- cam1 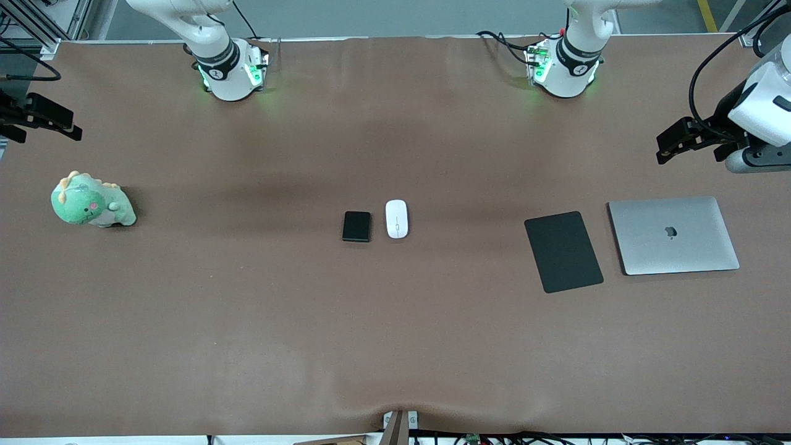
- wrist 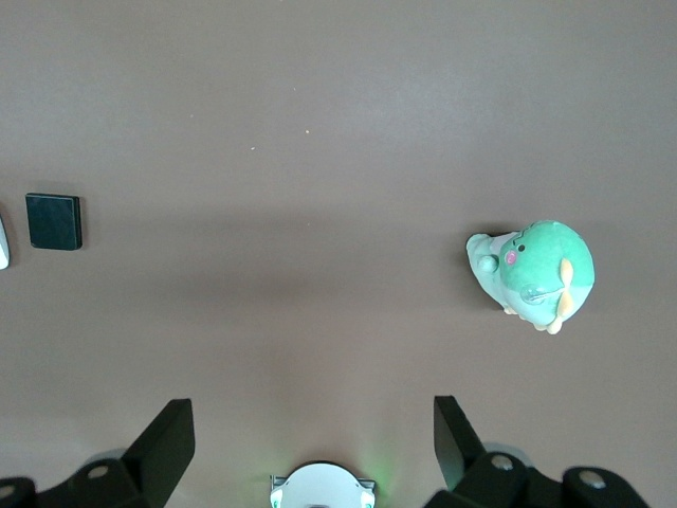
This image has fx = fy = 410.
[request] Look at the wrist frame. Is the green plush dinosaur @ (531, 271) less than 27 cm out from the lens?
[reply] no
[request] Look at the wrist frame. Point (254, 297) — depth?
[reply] 65.5 cm
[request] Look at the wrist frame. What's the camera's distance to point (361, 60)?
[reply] 56.5 cm
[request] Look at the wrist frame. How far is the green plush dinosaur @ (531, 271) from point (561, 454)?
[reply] 45.2 cm
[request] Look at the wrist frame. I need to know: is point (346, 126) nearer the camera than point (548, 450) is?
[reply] yes
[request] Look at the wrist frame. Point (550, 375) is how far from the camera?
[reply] 67.6 cm
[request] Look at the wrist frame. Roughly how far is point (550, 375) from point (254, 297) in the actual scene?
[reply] 50.5 cm
